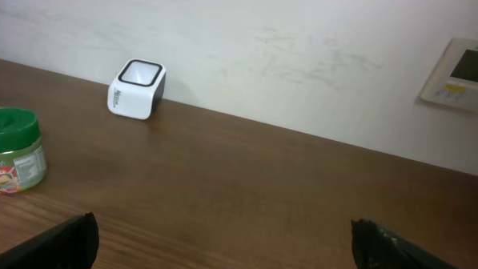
### The jar near column 3, row 140, left or right of the fingertips, and how much?
a: left by 23.1 centimeters b: right by 23.1 centimeters
a

### Along the direction of approach, how far does the jar near column 3, row 140 lie ahead of the tips?
a: 17.4 centimeters b: 49.8 centimeters c: 29.4 centimeters d: 84.2 centimeters
a

